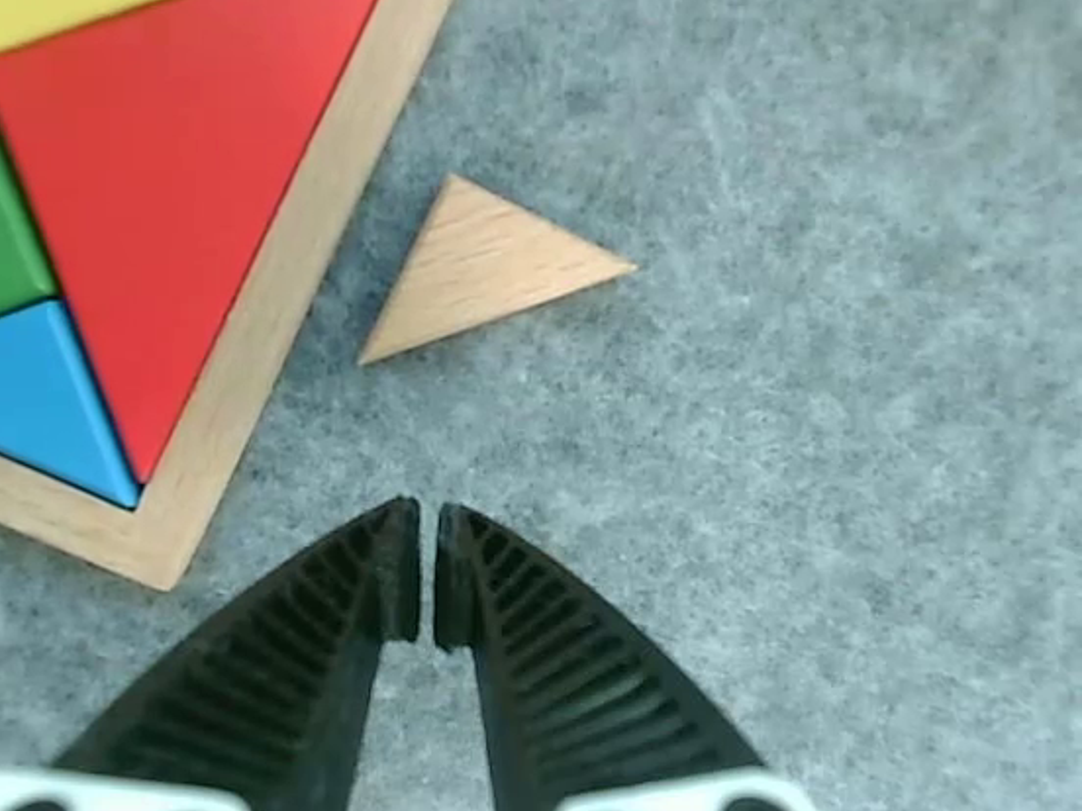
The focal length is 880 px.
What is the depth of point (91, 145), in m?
0.134
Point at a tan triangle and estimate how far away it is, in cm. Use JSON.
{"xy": [487, 259], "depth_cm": 14.1}
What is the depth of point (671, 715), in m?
0.086
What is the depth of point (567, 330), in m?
0.151
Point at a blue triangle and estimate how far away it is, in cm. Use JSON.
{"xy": [8, 386], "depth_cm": 13.5}
